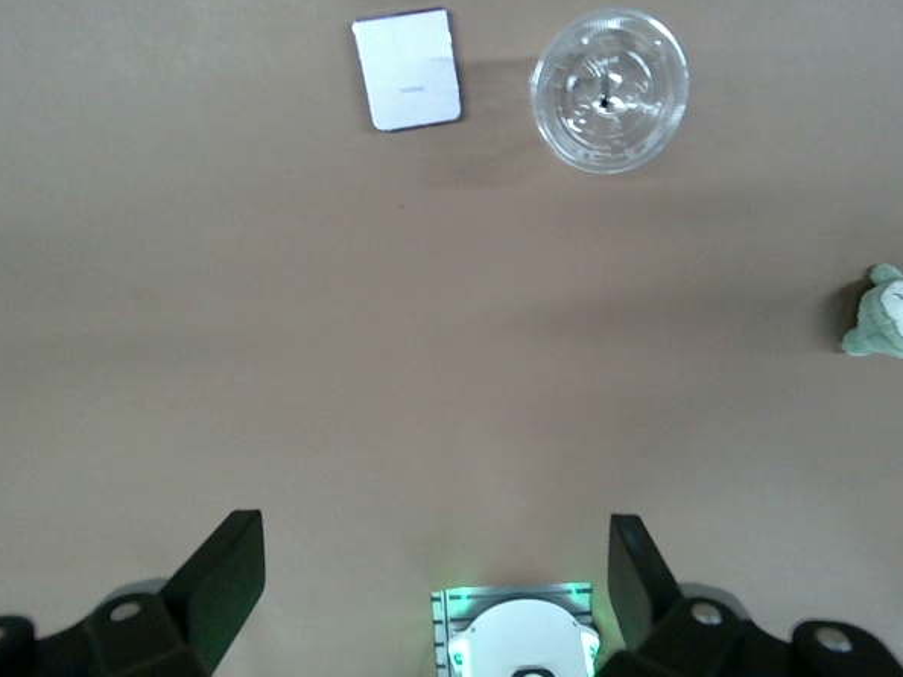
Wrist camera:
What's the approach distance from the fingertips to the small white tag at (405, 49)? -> Around 0.345 metres to go.
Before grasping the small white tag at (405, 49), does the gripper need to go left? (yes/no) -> yes
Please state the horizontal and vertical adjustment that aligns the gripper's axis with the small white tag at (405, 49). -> It's 0.048 metres to the left and 0.238 metres up in the gripper's frame.
